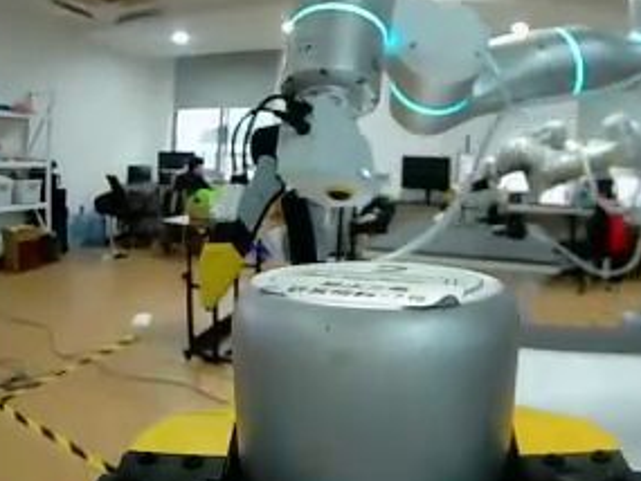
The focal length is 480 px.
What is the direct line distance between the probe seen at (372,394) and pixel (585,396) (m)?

0.57m

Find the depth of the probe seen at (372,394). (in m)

0.07m

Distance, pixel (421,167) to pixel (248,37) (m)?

2.39m

